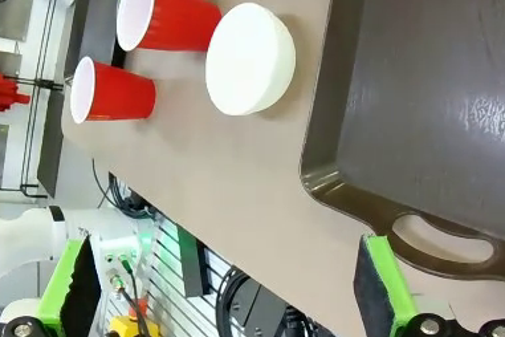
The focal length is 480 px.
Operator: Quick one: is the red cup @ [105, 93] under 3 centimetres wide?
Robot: no
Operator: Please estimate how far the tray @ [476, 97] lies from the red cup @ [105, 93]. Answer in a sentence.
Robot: Between the tray @ [476, 97] and the red cup @ [105, 93], the distance is 49.7 centimetres.
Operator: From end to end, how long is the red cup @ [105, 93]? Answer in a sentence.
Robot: The physical length of the red cup @ [105, 93] comes to roughly 12.9 centimetres.
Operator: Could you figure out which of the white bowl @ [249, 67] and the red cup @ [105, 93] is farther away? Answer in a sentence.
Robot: Between the red cup @ [105, 93] and the white bowl @ [249, 67], the one that lies farther from the camera is the red cup.
